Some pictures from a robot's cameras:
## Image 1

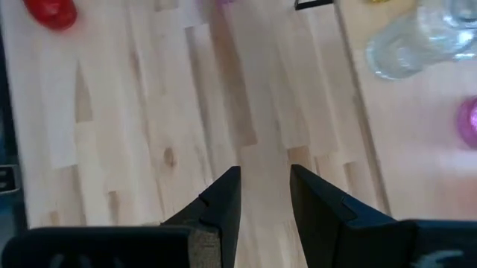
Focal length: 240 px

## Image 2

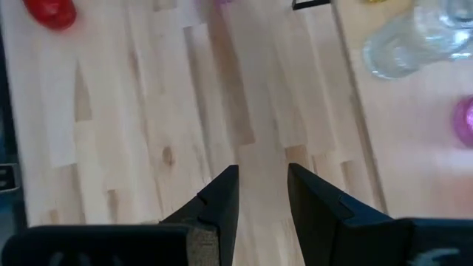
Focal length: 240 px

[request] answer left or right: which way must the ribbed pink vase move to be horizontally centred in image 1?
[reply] left
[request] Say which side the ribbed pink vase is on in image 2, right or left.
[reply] right
